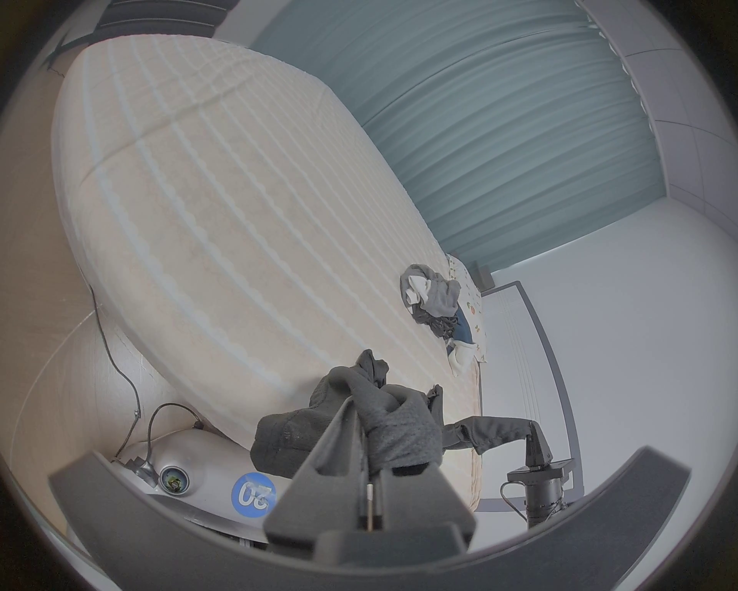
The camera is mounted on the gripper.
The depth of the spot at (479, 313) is 122.6 centimeters.
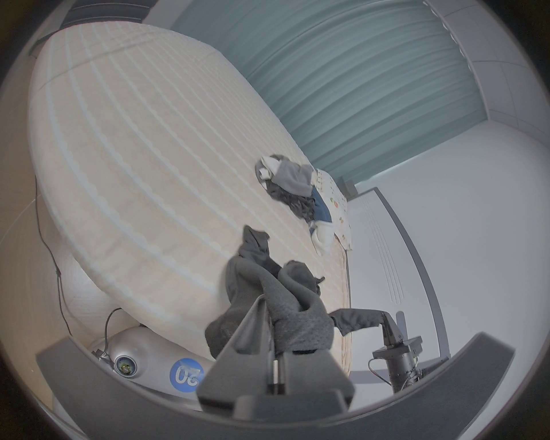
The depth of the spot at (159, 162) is 24.6 centimeters.
